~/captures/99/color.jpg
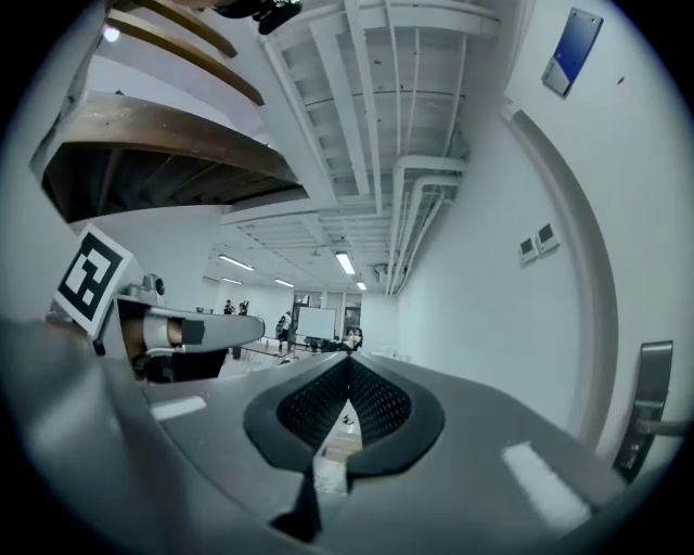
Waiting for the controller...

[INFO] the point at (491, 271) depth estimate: 680 mm
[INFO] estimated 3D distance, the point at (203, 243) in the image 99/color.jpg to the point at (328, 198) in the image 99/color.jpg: 1526 mm
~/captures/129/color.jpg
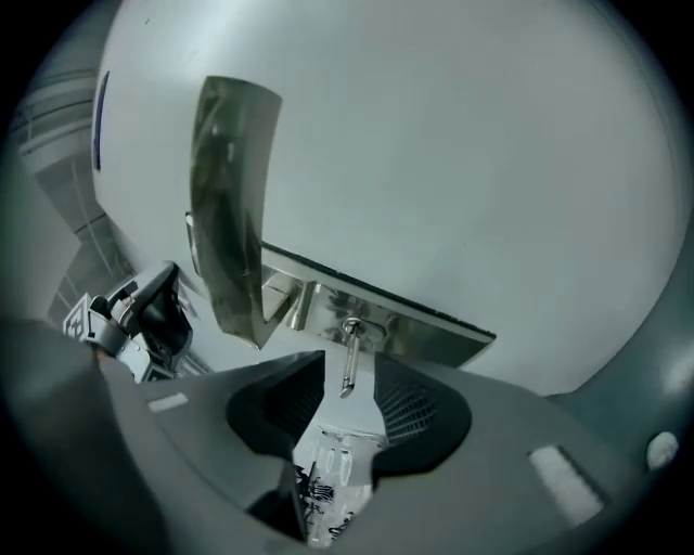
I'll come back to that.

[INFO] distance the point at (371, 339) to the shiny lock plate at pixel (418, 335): 44 mm
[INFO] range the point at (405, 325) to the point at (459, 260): 70 mm
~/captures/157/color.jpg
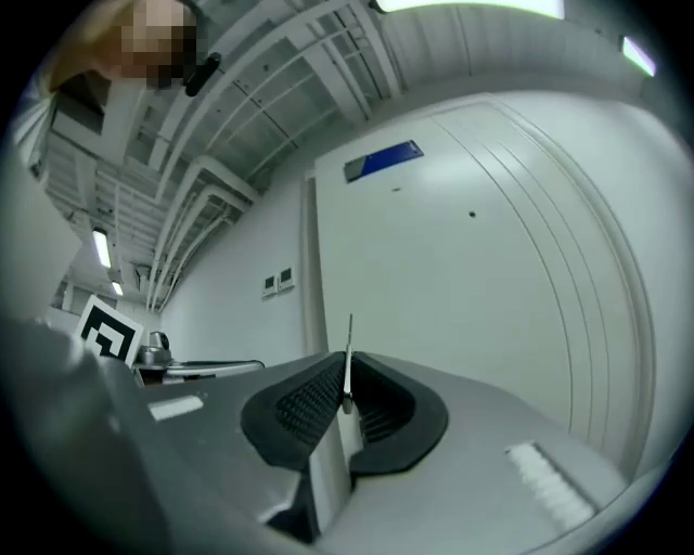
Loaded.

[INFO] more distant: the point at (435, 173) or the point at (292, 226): the point at (292, 226)
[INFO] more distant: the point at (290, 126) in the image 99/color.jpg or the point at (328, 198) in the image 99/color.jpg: the point at (328, 198) in the image 99/color.jpg
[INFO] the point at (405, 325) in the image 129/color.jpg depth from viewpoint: 134 mm
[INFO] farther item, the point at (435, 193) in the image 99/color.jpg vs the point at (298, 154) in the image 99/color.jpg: the point at (435, 193) in the image 99/color.jpg
